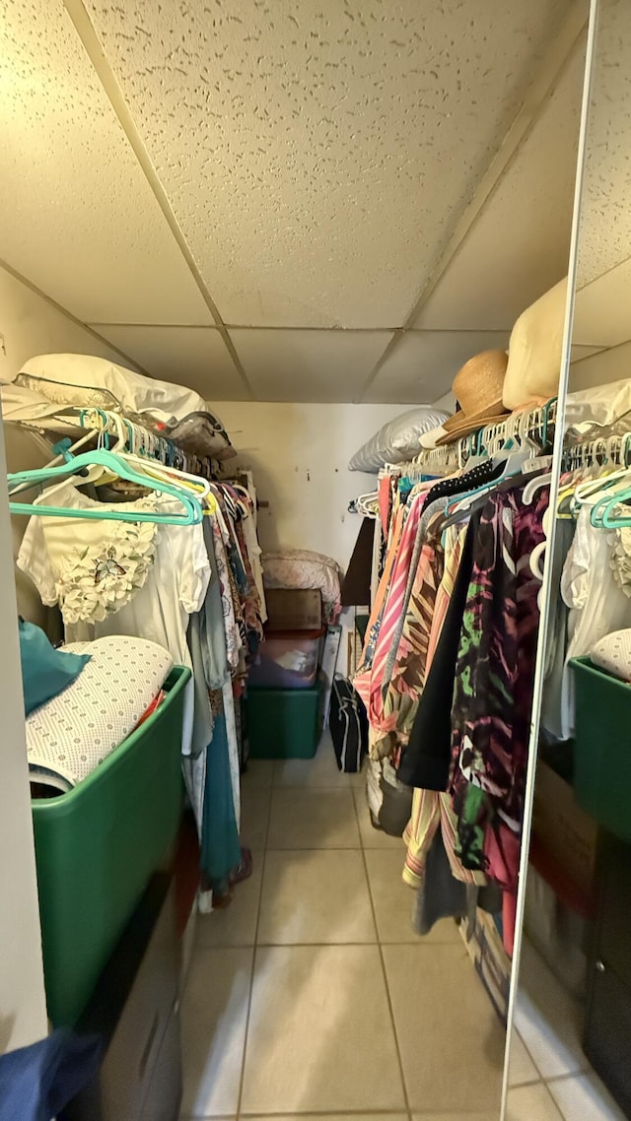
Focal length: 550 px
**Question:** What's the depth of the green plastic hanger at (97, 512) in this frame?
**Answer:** 1138 mm

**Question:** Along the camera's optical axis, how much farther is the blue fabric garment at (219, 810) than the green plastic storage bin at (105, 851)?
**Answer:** 709 mm

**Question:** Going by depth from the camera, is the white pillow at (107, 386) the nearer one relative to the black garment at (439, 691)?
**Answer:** no

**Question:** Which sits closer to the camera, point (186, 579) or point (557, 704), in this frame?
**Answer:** point (557, 704)

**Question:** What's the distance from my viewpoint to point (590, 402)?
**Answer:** 942 mm

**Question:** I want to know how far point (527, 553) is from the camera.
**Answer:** 1033 mm

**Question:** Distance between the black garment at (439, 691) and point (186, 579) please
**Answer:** 629 mm

